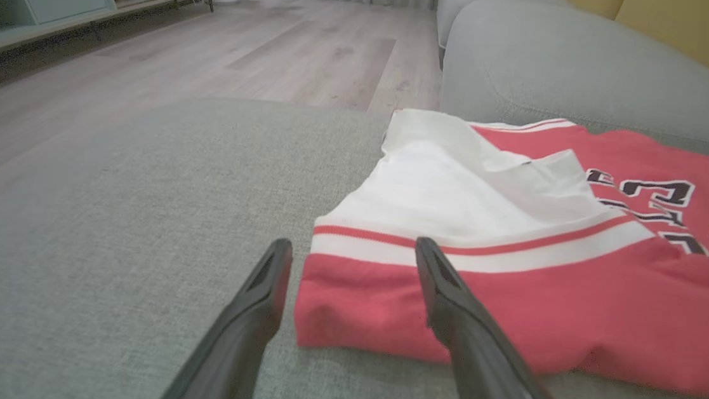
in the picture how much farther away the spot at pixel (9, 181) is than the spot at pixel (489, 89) about 243 millimeters
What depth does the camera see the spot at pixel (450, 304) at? about 76 millimeters
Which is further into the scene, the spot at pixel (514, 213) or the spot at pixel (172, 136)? the spot at pixel (172, 136)
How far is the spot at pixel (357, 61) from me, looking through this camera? about 1651 millimeters
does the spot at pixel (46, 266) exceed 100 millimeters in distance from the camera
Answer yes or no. yes
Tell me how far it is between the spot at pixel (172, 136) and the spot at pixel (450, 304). about 257 millimeters
